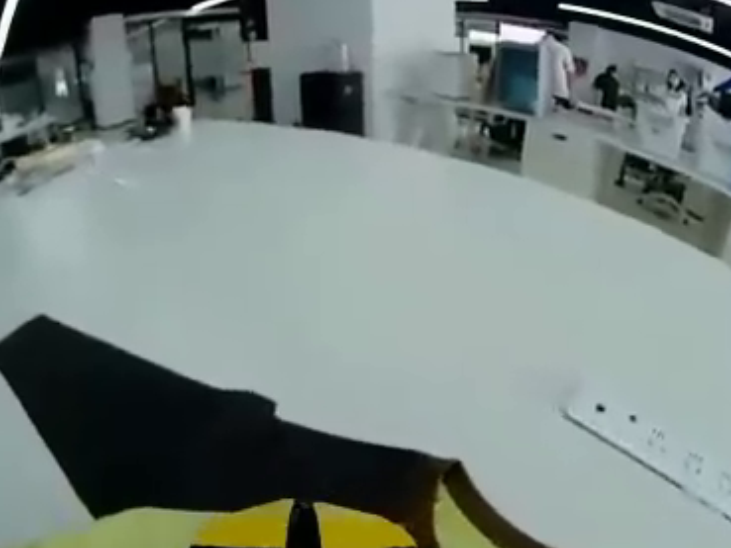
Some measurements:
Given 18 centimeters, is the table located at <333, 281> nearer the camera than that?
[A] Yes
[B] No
[B]
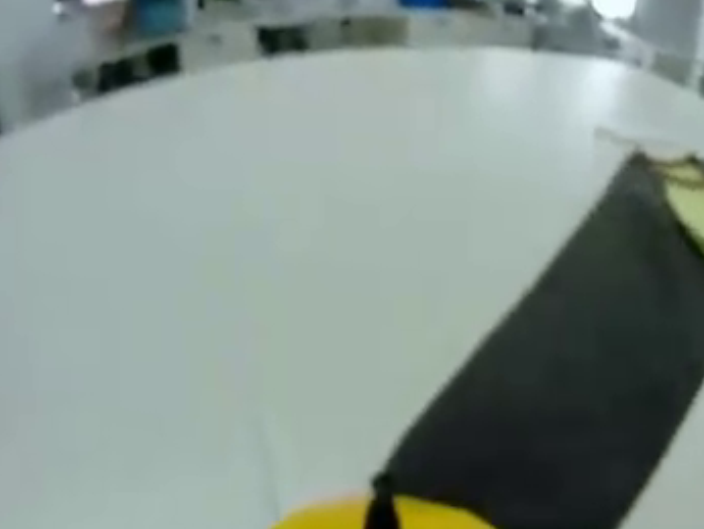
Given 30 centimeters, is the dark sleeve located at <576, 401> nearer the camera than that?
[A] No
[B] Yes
[B]
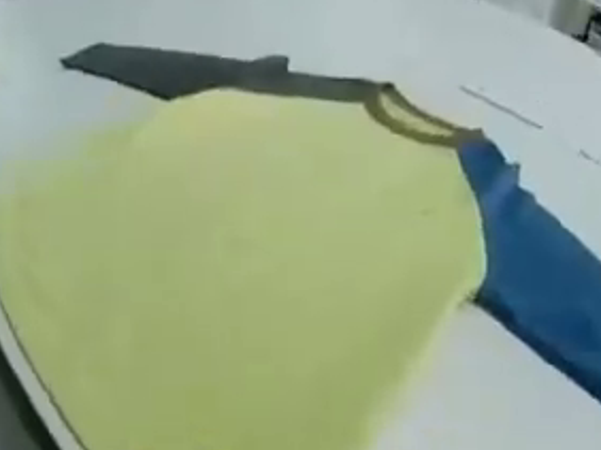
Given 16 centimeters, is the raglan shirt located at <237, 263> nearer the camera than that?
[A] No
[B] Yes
[A]
